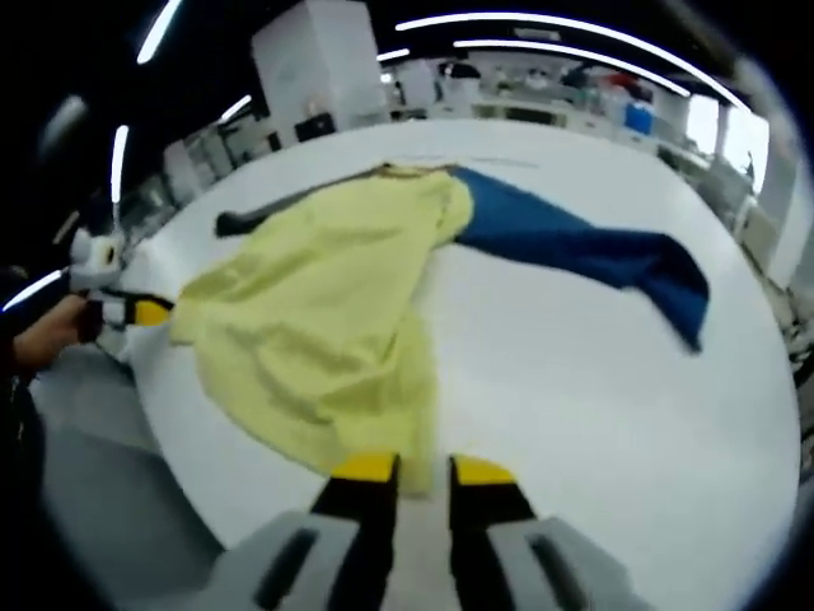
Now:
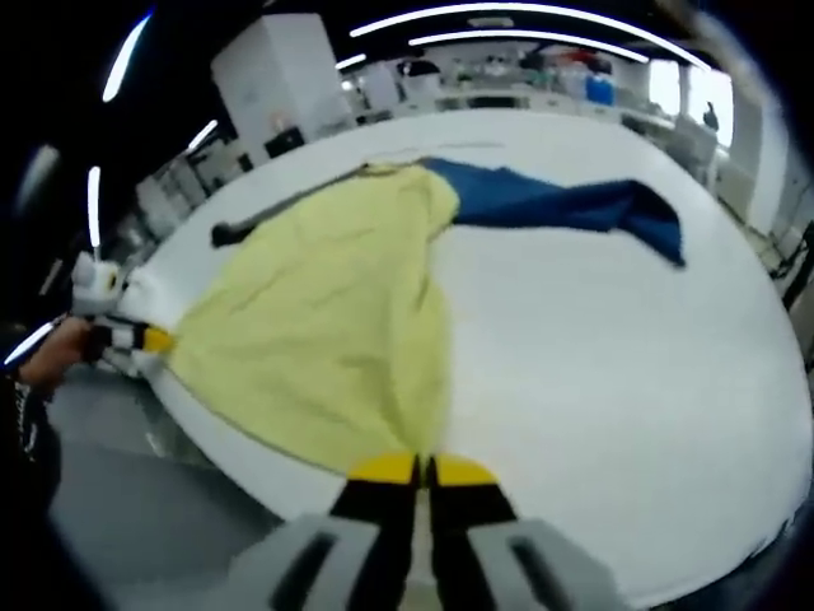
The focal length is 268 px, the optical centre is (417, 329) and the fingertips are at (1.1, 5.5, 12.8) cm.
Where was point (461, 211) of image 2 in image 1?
[469, 231]
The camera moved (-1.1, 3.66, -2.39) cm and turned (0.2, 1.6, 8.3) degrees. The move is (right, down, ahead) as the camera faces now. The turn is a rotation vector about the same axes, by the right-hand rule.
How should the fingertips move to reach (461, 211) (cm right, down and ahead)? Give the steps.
Match in image 1: (469, 231)
Lens distortion: too large to triangulate
Depth by eye ≈ 23.6 cm
Right of the camera ≈ 4.2 cm
Down from the camera ≈ -11.3 cm
Offset = (right, down, depth) − fingertips = (4.2, -11.3, 23.6) − (1.1, 5.5, 12.8) = (3.1, -16.8, 10.8) cm
Between the fingers? no
